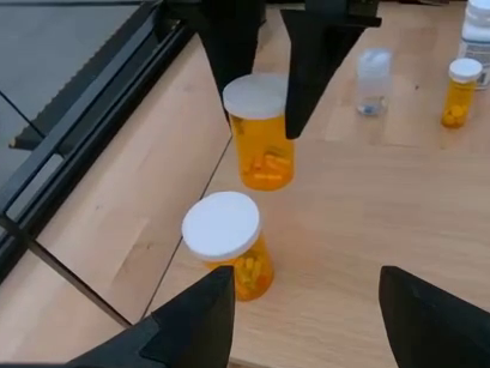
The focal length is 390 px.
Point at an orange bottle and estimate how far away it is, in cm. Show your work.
Location: (261, 134)
Edge pixels: (253, 73), (266, 191)
Apparent size = √((266 - 253)² + (191 - 73)²) = 119 px
Real size ≈ 7.9 cm
Distance = focal length × real size / apparent size = 390 × 7.9 / 119 = 25.9 cm
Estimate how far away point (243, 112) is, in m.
0.23
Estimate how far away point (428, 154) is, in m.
0.31
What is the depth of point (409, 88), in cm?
43.1
